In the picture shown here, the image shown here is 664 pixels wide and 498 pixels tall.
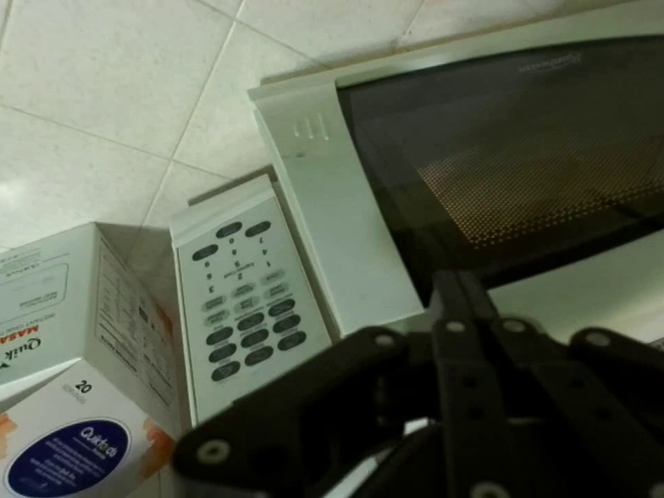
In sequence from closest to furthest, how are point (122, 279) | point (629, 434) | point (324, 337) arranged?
1. point (629, 434)
2. point (324, 337)
3. point (122, 279)

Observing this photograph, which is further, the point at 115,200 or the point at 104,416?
the point at 115,200

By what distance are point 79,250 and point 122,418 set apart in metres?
0.12

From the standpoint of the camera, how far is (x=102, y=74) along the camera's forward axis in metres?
0.32

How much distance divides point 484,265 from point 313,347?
101 millimetres

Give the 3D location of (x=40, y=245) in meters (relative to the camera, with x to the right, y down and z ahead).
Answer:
(-0.207, -0.002, 0.374)

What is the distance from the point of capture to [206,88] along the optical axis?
0.34 m

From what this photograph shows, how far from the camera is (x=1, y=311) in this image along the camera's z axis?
0.34 meters

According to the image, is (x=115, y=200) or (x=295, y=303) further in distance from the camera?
(x=115, y=200)

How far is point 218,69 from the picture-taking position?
338 millimetres

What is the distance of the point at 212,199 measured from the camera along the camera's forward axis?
0.37 meters

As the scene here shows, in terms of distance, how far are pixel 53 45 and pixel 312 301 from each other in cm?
21.1

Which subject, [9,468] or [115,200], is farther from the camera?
[115,200]

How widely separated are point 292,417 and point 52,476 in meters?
0.31

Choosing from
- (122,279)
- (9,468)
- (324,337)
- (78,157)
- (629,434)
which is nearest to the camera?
(629,434)

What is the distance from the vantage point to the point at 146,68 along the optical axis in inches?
12.78

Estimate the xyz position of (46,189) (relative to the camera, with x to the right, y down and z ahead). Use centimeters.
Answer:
(-19.3, -4.1, 35.7)

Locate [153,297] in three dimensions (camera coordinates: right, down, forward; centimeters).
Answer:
(-15.3, 4.2, 44.5)

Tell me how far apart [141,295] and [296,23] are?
0.24m

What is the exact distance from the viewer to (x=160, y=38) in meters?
0.32

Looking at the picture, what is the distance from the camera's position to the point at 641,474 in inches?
2.76

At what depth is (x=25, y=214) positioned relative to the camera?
36.4 cm

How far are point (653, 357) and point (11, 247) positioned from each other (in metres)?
0.40
